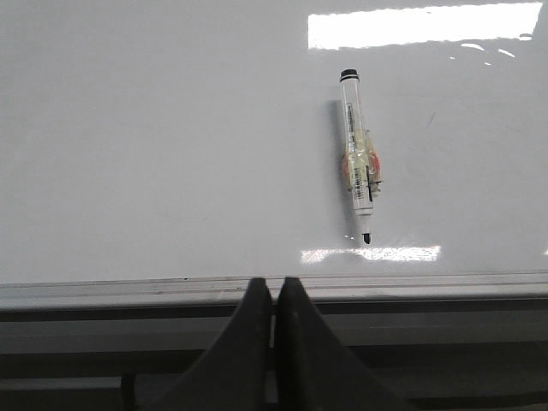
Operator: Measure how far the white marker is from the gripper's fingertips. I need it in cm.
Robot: Estimated at 22.1 cm.
